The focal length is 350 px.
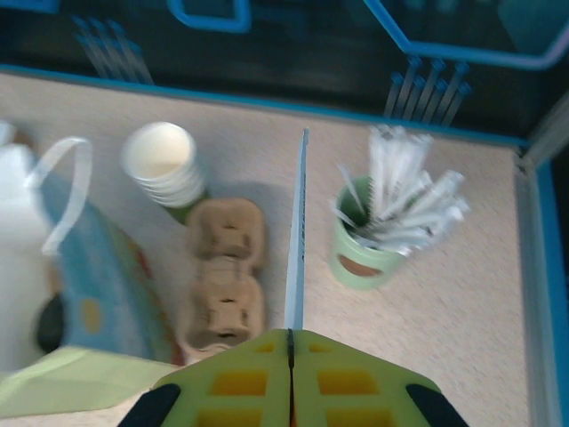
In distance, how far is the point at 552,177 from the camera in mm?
600

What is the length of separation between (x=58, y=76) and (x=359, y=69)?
659 mm

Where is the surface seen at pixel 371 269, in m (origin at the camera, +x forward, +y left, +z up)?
(0.434, -0.106, -0.065)

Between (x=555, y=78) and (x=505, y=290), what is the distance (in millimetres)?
333

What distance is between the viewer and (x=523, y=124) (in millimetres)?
617

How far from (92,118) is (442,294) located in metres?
0.72

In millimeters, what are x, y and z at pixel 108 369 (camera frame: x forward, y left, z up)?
(332, 171, -147)

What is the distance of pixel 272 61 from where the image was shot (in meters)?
0.63

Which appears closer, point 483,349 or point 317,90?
point 483,349

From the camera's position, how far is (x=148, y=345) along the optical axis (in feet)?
1.26

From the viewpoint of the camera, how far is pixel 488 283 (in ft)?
1.70

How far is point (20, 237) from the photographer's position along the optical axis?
424 millimetres

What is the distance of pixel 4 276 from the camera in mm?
401

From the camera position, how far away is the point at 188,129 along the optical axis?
67.7 centimetres

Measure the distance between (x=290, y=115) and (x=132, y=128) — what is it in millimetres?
314

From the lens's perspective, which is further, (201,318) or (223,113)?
(223,113)

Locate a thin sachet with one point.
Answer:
(297,231)

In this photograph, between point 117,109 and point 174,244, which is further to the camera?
point 117,109
